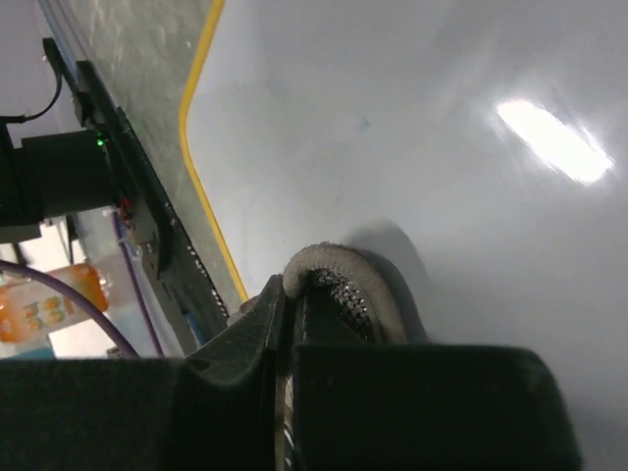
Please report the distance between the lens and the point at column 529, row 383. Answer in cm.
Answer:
3.3 cm
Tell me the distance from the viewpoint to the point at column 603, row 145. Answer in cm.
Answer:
7.1 cm
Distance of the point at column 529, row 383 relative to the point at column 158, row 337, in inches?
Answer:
16.9 in
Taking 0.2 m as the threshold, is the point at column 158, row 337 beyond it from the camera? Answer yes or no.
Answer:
yes
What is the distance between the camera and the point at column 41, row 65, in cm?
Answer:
54.5 cm
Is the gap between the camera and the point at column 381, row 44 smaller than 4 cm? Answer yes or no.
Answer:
no
